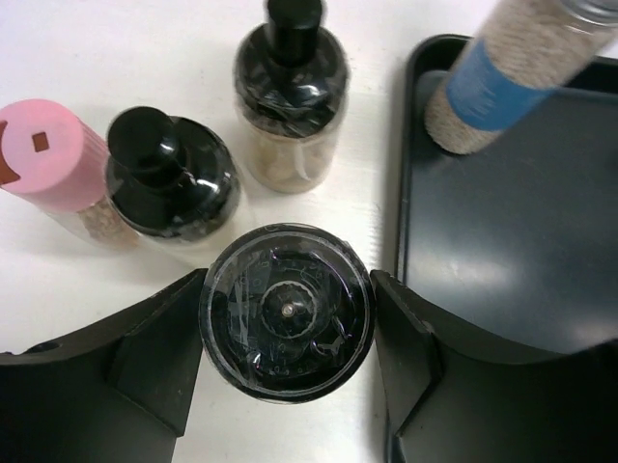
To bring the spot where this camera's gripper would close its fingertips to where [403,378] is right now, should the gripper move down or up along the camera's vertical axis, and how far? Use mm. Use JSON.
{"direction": "down", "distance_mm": 21}

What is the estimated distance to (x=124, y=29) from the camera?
0.303 m

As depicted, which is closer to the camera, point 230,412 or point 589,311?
point 230,412

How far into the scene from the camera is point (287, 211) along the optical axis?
0.918 feet

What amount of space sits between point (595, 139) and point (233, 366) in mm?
349

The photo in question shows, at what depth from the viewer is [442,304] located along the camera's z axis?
0.896 feet

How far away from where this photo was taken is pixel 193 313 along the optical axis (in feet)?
0.415

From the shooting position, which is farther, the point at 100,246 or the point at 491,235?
the point at 491,235

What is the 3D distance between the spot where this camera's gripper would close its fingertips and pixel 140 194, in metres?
0.072

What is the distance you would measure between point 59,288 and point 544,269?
35.4 cm

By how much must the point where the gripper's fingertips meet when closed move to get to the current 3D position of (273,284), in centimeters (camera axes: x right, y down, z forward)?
(-0.5, 0.0, -1.8)

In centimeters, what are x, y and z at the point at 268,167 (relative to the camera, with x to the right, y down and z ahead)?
(-2.1, -4.5, 24.6)

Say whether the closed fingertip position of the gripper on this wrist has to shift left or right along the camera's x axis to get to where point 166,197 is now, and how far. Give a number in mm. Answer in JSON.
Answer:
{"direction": "left", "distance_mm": 51}

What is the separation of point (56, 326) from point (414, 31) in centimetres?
36.2

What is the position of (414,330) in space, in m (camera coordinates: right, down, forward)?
(0.026, 0.022, 0.087)

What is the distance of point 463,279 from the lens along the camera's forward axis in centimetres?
27.8

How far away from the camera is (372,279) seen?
0.144 m

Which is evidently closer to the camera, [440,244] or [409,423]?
[409,423]

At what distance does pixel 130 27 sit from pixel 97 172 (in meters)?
0.188

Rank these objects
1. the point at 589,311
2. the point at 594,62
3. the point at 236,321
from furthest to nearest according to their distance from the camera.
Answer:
the point at 594,62
the point at 589,311
the point at 236,321

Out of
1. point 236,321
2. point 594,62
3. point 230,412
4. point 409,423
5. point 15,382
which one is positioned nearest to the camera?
point 15,382

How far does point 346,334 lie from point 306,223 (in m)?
0.157

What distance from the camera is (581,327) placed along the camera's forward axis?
27.6 cm

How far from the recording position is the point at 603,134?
12.30 inches

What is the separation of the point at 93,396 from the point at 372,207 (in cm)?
24.1

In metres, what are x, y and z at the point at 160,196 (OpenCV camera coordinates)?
(-0.058, -0.017, 0.156)

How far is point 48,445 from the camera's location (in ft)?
0.202
